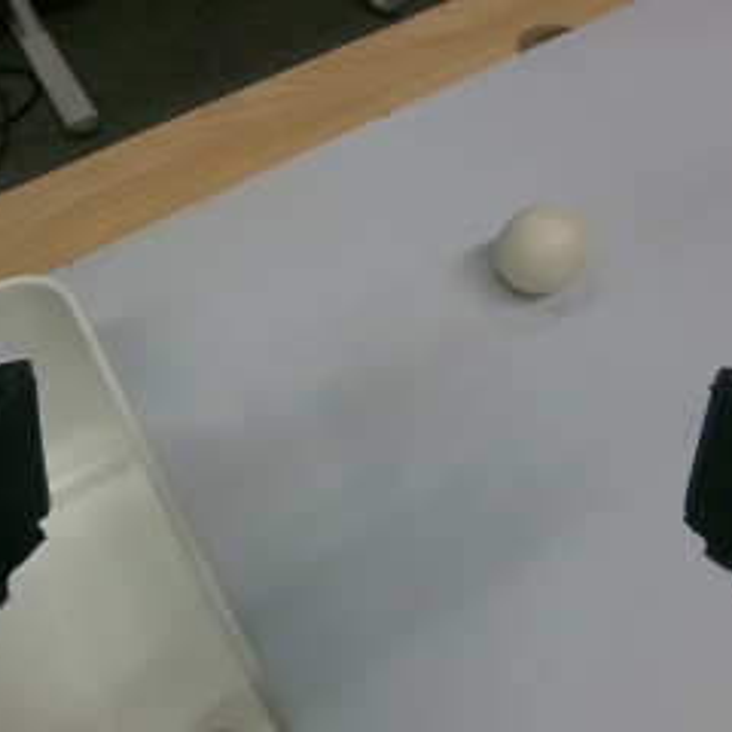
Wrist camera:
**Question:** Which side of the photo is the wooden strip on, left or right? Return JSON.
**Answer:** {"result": "left"}

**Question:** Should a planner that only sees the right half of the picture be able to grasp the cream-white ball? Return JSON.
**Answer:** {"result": "yes"}

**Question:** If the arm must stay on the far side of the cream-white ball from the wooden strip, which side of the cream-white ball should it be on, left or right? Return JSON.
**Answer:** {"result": "right"}

